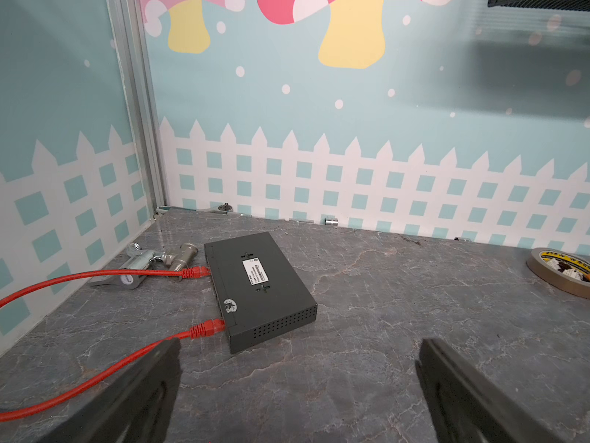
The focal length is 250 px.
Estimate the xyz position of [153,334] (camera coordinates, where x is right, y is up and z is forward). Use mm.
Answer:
(-148, -111, 262)

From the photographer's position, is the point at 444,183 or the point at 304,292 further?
the point at 444,183

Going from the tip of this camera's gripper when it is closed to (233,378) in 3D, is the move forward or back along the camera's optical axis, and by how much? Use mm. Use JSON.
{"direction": "forward", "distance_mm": 136}

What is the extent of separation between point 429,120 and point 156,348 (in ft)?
1.615

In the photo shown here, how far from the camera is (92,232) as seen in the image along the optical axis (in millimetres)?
373

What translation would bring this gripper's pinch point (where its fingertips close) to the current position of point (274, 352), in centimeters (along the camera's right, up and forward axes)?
(-2.1, -7.7, 16.1)

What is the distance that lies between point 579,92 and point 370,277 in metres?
0.455

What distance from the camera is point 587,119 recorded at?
16.38 inches

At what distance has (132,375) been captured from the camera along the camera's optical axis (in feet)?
0.247

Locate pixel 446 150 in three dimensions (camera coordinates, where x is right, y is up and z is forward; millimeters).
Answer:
(279, 123, 451)

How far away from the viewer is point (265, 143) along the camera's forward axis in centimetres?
46.3

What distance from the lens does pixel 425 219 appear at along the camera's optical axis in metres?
0.513

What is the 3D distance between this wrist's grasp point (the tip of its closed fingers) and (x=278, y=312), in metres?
0.178

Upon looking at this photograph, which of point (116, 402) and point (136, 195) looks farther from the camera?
point (136, 195)

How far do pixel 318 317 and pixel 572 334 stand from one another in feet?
1.047

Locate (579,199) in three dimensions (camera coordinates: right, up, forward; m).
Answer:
(0.555, 0.040, 0.477)

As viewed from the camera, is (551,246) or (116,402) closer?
(116,402)

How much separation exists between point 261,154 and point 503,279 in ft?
1.487

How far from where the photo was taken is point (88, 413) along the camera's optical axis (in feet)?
0.206

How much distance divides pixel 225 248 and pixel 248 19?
0.333 metres

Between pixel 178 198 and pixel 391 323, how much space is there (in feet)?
1.495

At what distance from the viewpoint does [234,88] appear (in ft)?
1.392

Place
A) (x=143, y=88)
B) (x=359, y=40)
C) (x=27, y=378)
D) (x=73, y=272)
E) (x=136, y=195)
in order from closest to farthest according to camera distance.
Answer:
(x=27, y=378)
(x=73, y=272)
(x=359, y=40)
(x=143, y=88)
(x=136, y=195)

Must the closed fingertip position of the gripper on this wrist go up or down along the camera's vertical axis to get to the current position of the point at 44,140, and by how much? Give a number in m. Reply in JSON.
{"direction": "up", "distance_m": 0.138}

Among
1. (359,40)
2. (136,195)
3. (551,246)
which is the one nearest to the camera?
(359,40)

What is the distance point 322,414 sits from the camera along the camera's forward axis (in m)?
0.214

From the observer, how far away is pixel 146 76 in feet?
1.362
